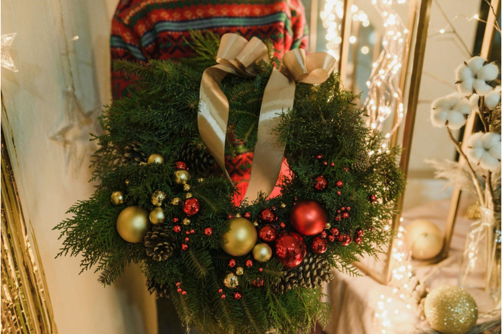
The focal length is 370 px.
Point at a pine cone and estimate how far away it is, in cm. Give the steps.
Pixel: (305, 274)
Edge pixels: (273, 288), (328, 264)
Apparent span = sqrt((328 - 273)^2 + (288 - 264)^2) = 60 px
Actual span ≈ 9.6 cm
Distance = focal length * actual span / apparent span = 370 * 9.6 / 60 = 59.2 cm
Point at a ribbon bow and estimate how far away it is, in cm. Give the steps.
Pixel: (270, 108)
Edge pixels: (244, 197), (266, 47)
Apparent span = sqrt((266 - 244)^2 + (197 - 47)^2) = 152 px
Actual span ≈ 26.7 cm
Distance = focal length * actual span / apparent span = 370 * 26.7 / 152 = 65.0 cm
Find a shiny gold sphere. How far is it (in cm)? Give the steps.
Pixel: (239, 237)
Edge pixels: (232, 255), (246, 219)
Apparent span = sqrt((246 - 232)^2 + (255 - 219)^2) = 39 px
Actual span ≈ 5.7 cm
Distance = focal length * actual span / apparent span = 370 * 5.7 / 39 = 54.1 cm
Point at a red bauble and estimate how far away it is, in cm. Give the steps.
Pixel: (307, 217)
Edge pixels: (291, 209), (325, 226)
Apparent span = sqrt((325 - 291)^2 + (226 - 209)^2) = 38 px
Actual span ≈ 5.9 cm
Distance = focal length * actual span / apparent span = 370 * 5.9 / 38 = 57.4 cm
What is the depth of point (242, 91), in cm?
67.1
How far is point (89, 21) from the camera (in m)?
0.77
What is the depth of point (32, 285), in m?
0.61
